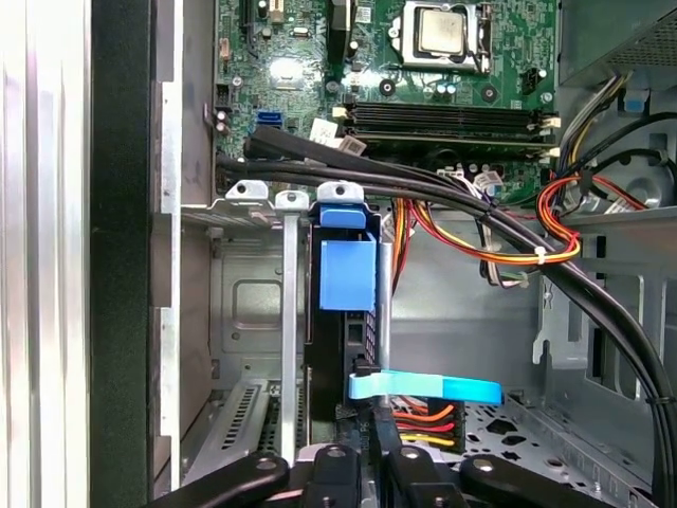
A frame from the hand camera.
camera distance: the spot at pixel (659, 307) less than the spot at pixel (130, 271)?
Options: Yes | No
No
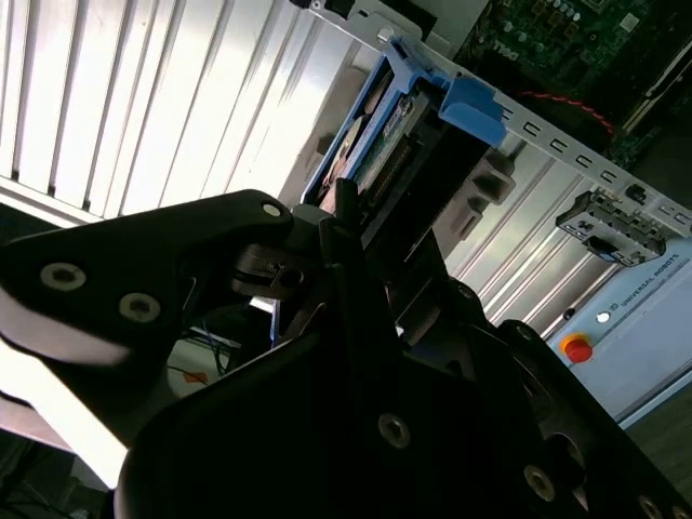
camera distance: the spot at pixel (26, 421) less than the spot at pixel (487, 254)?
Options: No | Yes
Yes
